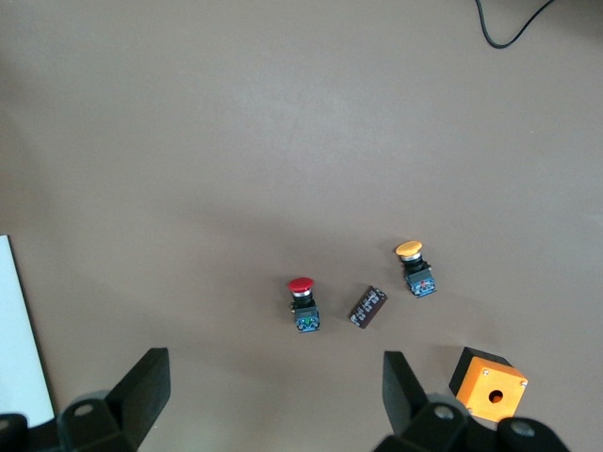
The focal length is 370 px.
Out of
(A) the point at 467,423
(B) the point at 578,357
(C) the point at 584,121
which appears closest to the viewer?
(A) the point at 467,423

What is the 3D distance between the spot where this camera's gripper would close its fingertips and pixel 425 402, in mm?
71

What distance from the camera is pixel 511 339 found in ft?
1.890

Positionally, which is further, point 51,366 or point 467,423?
point 51,366

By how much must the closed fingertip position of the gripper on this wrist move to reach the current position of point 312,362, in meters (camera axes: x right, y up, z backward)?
(0.024, -0.158, -0.425)

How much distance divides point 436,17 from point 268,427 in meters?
0.683

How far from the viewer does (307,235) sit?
556 millimetres

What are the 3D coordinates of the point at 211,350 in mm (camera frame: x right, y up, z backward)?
(-150, -200, -589)

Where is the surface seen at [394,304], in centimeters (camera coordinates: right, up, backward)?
(14.2, -12.1, -57.1)

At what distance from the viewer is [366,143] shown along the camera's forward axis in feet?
1.748

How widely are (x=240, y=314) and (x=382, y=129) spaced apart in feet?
1.167

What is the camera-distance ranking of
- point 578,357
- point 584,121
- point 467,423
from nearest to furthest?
point 467,423
point 584,121
point 578,357

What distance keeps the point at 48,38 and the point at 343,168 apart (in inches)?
18.17

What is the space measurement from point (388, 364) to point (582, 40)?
598mm

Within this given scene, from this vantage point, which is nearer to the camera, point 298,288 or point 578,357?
point 298,288

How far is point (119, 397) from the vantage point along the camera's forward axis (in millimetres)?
114

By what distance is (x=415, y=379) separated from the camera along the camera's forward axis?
12.3 centimetres

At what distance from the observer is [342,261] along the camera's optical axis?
0.562 meters

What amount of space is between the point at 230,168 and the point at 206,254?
5.45 inches

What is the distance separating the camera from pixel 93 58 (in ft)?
1.705

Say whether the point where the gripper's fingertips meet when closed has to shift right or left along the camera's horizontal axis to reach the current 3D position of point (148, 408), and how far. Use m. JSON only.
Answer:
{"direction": "left", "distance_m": 0.045}

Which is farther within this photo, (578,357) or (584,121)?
(578,357)

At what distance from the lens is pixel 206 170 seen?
54.3 centimetres

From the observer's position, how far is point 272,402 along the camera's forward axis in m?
0.601

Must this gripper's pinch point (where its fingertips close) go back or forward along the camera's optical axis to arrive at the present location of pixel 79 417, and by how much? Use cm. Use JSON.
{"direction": "back", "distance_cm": 6.1}

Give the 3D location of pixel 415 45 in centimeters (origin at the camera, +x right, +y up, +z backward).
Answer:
(15.6, 25.6, -51.0)

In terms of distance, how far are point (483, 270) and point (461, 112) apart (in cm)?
24.1
